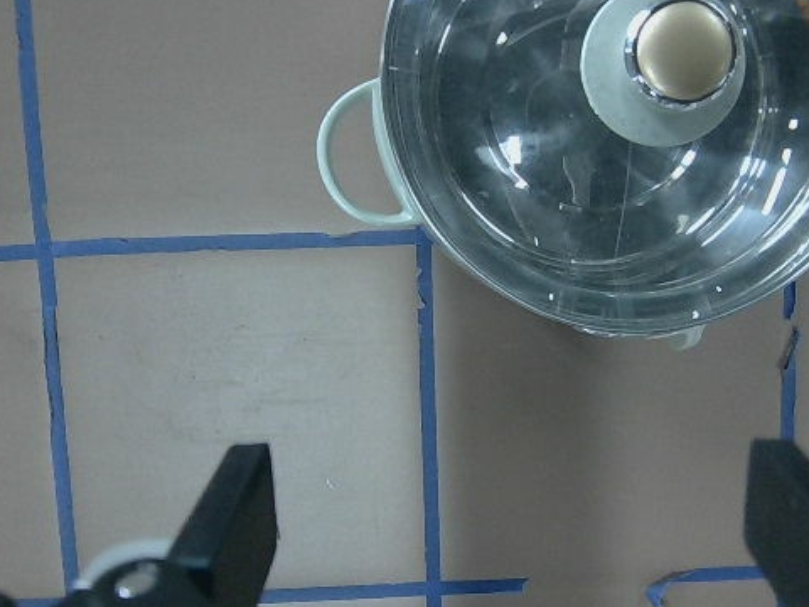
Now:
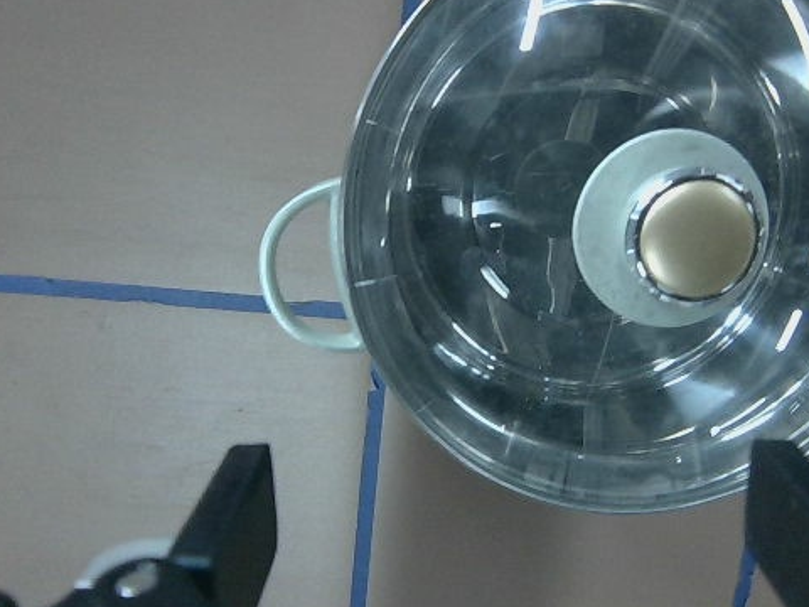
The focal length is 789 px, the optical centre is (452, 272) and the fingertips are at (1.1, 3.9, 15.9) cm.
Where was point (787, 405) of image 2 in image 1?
[792, 226]
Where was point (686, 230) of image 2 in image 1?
[673, 40]
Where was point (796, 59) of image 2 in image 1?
out of view
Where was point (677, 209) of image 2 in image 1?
[662, 26]
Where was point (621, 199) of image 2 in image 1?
[616, 39]
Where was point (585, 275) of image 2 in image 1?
[597, 110]
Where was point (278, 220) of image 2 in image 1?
[329, 117]
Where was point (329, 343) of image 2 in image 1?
[384, 219]
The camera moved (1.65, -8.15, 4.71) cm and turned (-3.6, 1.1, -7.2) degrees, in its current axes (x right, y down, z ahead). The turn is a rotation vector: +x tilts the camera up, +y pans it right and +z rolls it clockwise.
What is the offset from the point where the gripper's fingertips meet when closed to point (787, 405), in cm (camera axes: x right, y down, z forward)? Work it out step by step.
In image 1: (792, 226)
Lens distortion: small
Without the rotation = (792, 226) rotated by (3.6, -1.1, 7.2) degrees = (782, 219)
Disparity in y = 219 − 405 = -186 px
Pixels from centre = 219 − 272 = -53 px
Depth = (focal length × move down − pixels from centre × move ahead) / disparity = (789 × (-8.15) − (-53) × 4.71) / (-186) = (-6430.35 − (-249.63)) / (-186) = -6180.72 / (-186) = 33.2 cm
Right of the camera = (x − centre x) × depth / focal length = (787 − 452) × 33.2 / 789 = 14.1 cm
Down from the camera = (y − centre y) × depth / focal length = (405 − 272) × 33.2 / 789 = 5.6 cm
Offset = (right, down, depth) − fingertips = (14.1, 5.6, 33.2) − (1.1, 3.9, 15.9) = (13.0, 1.7, 17.3) cm
Between the fingers? no
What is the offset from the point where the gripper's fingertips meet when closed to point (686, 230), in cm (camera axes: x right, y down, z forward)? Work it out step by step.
In image 1: (673, 40)
Lens distortion: small
Without the rotation = (673, 40) rotated by (3.6, -1.1, 7.2) degrees = (692, 16)
Disparity in y = 16 − 230 = -214 px
Pixels from centre = 16 − 272 = -256 px
Depth = (focal length × move down − pixels from centre × move ahead) / disparity = (789 × (-8.15) − (-256) × 4.71) / (-214) = (-6430.35 − (-1205.76)) / (-214) = -5224.59 / (-214) = 24.4 cm
Right of the camera = (x − centre x) × depth / focal length = (686 − 452) × 24.4 / 789 = 7.2 cm
Down from the camera = (y − centre y) × depth / focal length = (230 − 272) × 24.4 / 789 = -1.3 cm
Offset = (right, down, depth) − fingertips = (7.2, -1.3, 24.4) − (1.1, 3.9, 15.9) = (6.1, -5.2, 8.5) cm
Between the fingers? no
